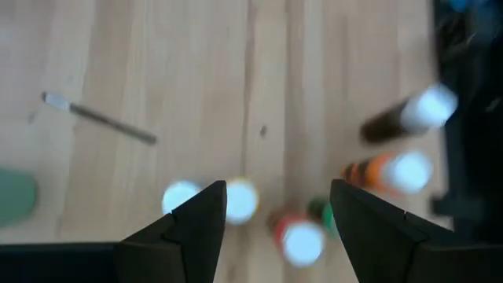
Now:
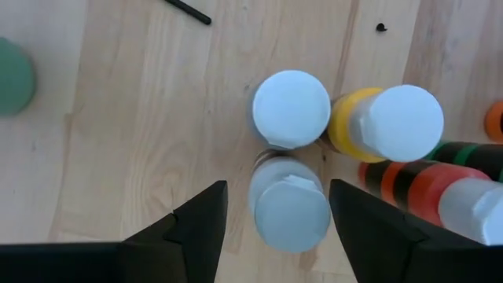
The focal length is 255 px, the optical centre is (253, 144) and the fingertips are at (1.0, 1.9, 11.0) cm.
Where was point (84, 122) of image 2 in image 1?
[71, 219]
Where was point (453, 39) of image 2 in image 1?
[309, 132]
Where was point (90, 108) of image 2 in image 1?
[76, 208]
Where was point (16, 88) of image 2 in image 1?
[24, 202]
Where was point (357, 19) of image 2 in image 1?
[249, 124]
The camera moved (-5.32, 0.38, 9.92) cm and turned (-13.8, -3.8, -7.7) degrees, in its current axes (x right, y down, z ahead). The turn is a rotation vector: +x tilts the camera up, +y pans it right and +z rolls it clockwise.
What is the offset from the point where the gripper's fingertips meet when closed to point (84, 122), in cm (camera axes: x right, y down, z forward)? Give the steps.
Same point in image 1: (71, 219)
Lens distortion: small, but the point shifts too little to triangulate reliably
Depth by eye ≈ 18.5 cm
Right of the camera = (x - centre x) * depth / focal length = (84 - 253) * 18.5 / 255 = -12.3 cm
Down from the camera = (y - centre y) * depth / focal length = (122 - 144) * 18.5 / 255 = -1.6 cm
Offset = (right, down, depth) - fingertips = (-12.3, -1.6, 18.5) - (1.0, 1.9, 11.0) = (-13.3, -3.5, 7.5) cm
Between the fingers? no
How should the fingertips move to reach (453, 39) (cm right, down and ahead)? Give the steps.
Same point in image 1: (309, 132)
Lens distortion: small
Without the rotation = (309, 132) rotated by (13.8, 3.8, 7.7) degrees = (335, 77)
Parallax in x = 335 - 453 = -118 px
Pixels from centre = 335 - 253 = 82 px
Depth = (focal length * move right - pixels from centre * move ahead) / parallax = (255 * (-5.32) - 82 * 9.92) / (-118) = (-1356.6 - 813.44) / (-118) = -2170.04 / (-118) = 18.4 cm
Right of the camera ≈ 14.6 cm
Down from the camera ≈ -7.6 cm
Offset = (right, down, depth) - fingertips = (14.6, -7.6, 18.4) - (1.0, 1.9, 11.0) = (13.6, -9.5, 7.4) cm
Between the fingers? no
